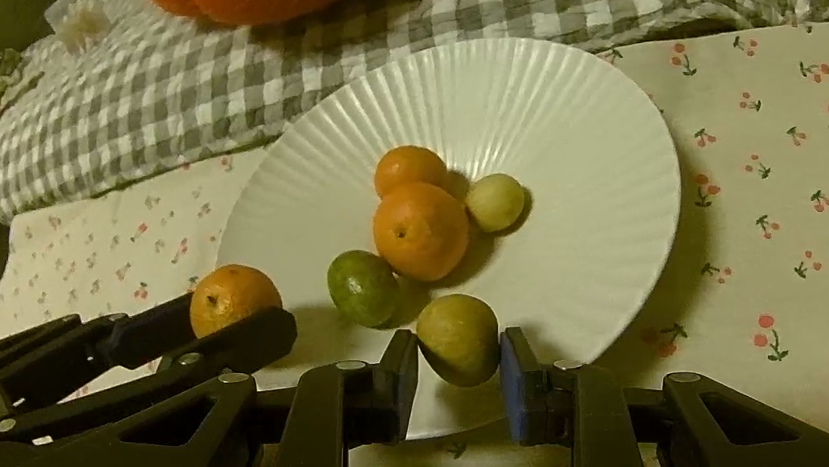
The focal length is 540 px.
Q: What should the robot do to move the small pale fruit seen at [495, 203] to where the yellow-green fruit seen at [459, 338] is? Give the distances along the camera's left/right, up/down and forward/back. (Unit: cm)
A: Left 1.5 centimetres, then down 3.6 centimetres, then back 10.3 centimetres
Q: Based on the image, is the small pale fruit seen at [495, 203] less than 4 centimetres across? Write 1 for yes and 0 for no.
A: 1
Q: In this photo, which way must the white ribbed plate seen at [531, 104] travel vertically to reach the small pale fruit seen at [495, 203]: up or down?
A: Down
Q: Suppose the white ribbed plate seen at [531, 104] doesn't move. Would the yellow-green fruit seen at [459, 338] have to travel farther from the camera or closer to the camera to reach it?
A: Farther
